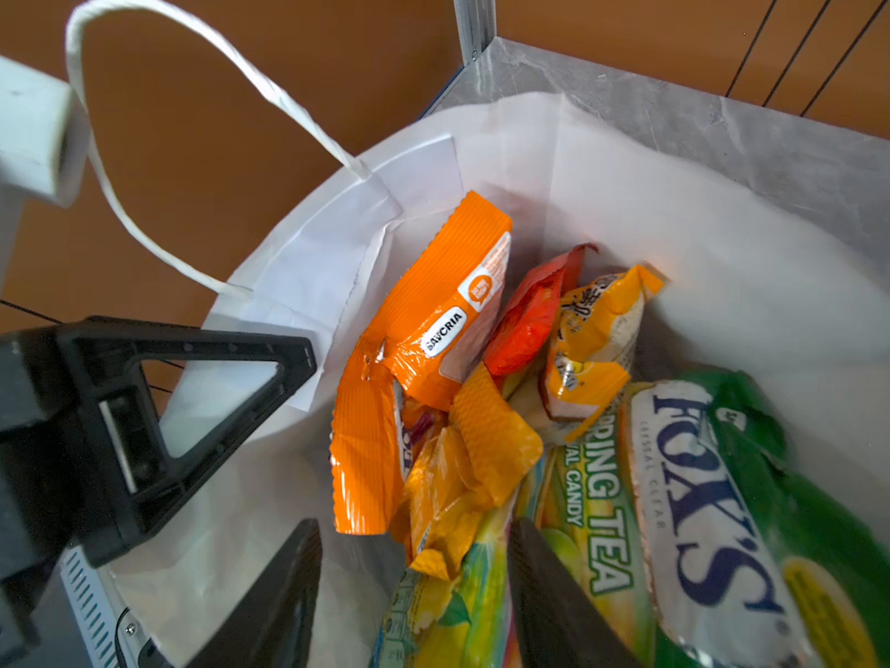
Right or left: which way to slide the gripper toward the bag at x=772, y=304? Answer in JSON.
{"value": "right"}
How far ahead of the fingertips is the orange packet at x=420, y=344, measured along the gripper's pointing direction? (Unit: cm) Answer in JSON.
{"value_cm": 6.6}
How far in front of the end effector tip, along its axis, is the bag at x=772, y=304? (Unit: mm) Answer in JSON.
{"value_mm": 41}
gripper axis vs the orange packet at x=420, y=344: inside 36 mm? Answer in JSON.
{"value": true}
